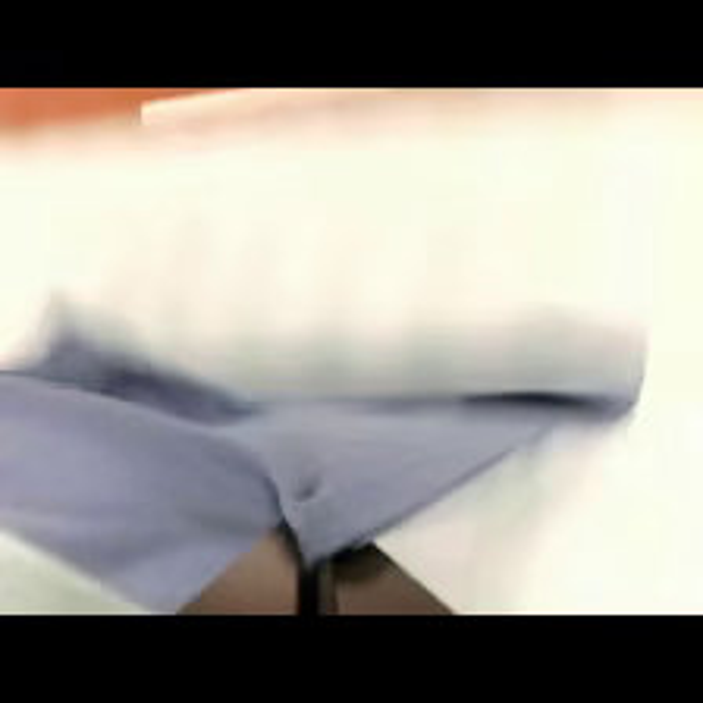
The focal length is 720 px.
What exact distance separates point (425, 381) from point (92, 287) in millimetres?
323

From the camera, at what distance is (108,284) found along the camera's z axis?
64.0 cm

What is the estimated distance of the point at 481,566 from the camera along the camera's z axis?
47.4 centimetres

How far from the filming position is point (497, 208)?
0.500 m

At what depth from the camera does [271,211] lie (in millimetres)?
591

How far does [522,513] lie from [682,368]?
0.427 ft

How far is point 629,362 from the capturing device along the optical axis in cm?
44.6

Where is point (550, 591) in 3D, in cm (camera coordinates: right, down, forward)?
(15.5, 12.7, 45.3)

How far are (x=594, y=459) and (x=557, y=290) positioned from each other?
11.3 cm

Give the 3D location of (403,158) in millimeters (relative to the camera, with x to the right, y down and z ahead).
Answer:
(73, -173, 537)

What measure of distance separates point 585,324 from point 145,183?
0.407 meters

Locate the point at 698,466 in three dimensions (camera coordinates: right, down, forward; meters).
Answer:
(0.230, 0.044, 0.422)

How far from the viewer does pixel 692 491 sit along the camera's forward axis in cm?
42.2

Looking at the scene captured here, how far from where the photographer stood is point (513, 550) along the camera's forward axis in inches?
18.36

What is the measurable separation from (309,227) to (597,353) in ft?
0.788

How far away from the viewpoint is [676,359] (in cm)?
43.5

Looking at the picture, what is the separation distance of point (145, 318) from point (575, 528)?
0.376 meters

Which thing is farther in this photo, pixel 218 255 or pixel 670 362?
pixel 218 255

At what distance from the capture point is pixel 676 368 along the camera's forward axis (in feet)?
1.426
